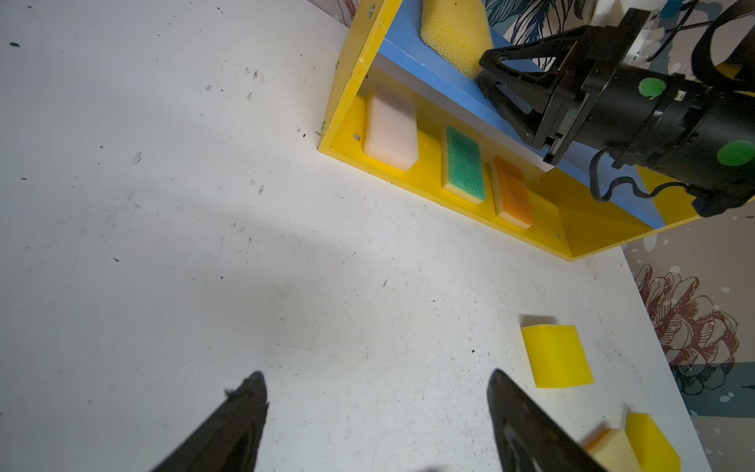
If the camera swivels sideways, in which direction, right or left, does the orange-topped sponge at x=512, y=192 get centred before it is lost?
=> right
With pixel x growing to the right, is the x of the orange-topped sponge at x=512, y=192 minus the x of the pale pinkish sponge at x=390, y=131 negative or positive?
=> positive
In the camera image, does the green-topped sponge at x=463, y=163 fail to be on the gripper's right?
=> no
